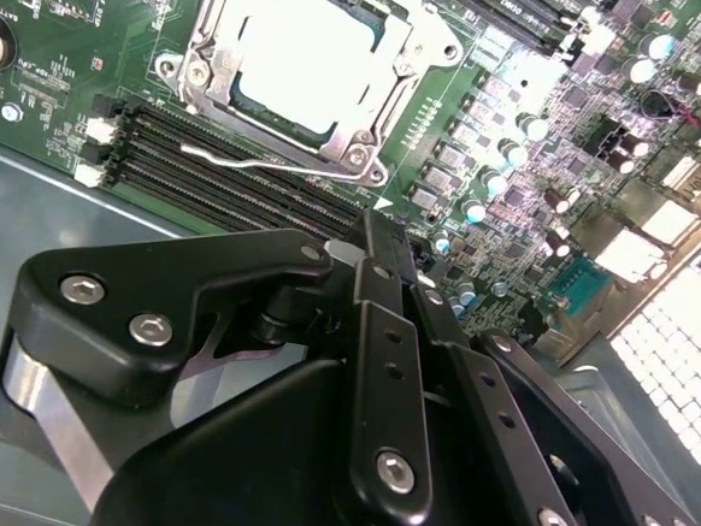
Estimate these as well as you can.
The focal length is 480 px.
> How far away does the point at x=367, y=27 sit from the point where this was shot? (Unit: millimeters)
About 172mm.
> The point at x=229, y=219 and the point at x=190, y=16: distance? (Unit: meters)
About 0.082m, straight-line.
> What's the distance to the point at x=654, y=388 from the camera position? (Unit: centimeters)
17.6cm or so.
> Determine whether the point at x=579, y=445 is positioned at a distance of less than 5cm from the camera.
no
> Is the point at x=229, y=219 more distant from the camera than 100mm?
yes
